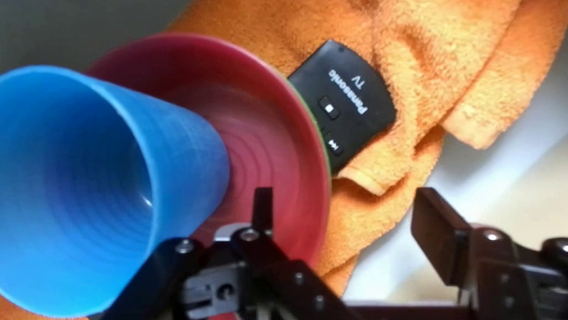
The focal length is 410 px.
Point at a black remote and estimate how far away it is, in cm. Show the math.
Pixel: (346, 95)
Opposite edges: (320, 46), (366, 145)
Size in pixels = sqrt((366 - 320)^2 + (145 - 46)^2) = 109 px
True size: about 5.2 cm
Depth = focal length * true size / size in pixels = 410 * 5.2 / 109 = 19.6 cm
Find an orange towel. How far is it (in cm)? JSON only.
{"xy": [398, 40], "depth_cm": 18.1}
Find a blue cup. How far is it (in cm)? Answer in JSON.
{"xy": [50, 189], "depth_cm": 15.6}
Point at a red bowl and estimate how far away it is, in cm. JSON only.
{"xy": [282, 134], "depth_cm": 19.3}
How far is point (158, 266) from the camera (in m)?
0.107
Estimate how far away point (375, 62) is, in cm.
19.0
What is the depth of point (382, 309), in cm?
9.4
